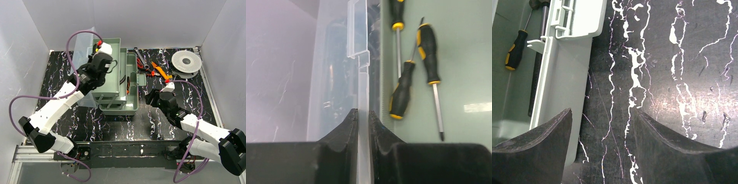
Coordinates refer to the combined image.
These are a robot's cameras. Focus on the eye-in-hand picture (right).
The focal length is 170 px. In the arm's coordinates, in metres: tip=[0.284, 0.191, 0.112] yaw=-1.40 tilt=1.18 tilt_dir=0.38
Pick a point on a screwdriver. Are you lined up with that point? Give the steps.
Screwdriver: pixel (515, 49)
Going straight down, the gripper lands at: (634, 120)
Error right in the picture: about -0.195 m
Error up in the picture: about 0.132 m
Picture right, in the arm's axes = (cos(yaw), sin(yaw)) = (cos(-1.40), sin(-1.40)) = (0.170, -0.985)
Picture up, in the arm's axes = (-sin(yaw), cos(yaw)) = (0.985, 0.170)
Move = error right * picture right + error up * picture up = -0.195 * (0.170, -0.985) + 0.132 * (0.985, 0.170) = (0.097, 0.215) m
New position = tip + move = (0.284, 0.191) + (0.097, 0.215) = (0.381, 0.406) m
Distance to move = sqrt(0.097^2 + 0.215^2) = 0.236 m
Lined up (within 0.02 m)? 0.236 >= 0.02, so no
